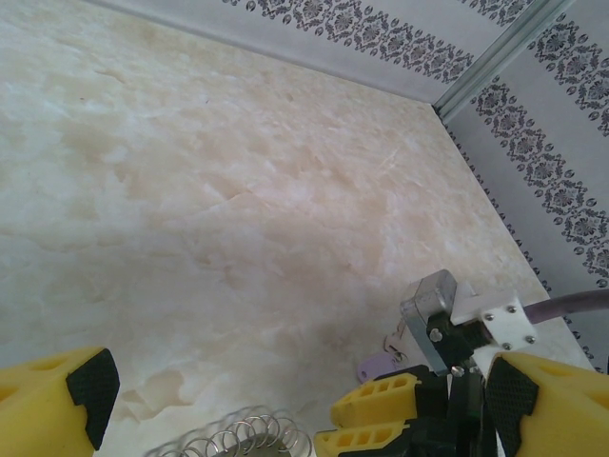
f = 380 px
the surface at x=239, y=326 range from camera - 299mm.
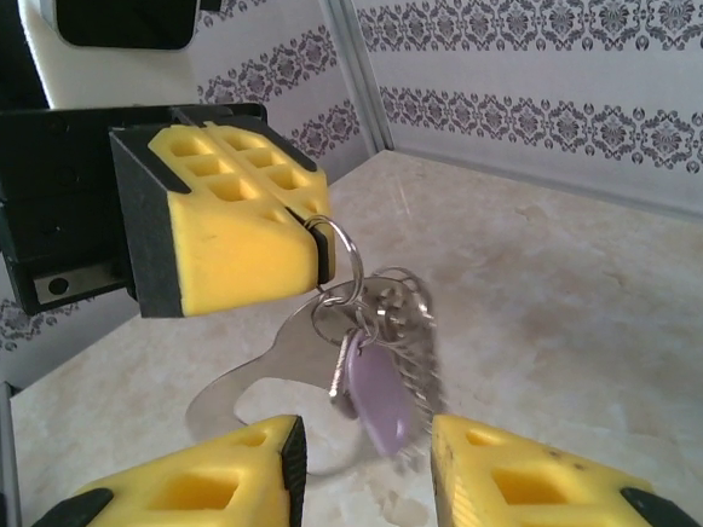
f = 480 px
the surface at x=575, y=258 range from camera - 516mm.
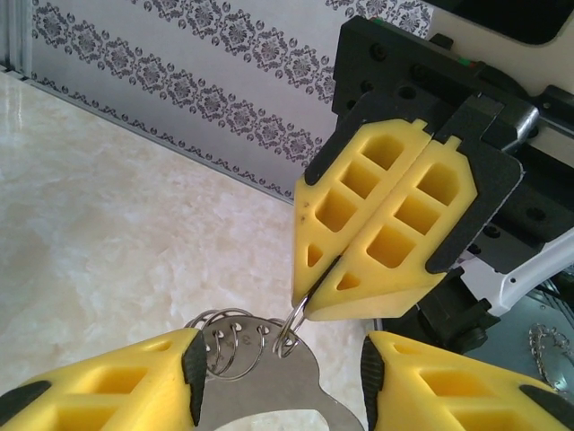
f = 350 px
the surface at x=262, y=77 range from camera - 615mm.
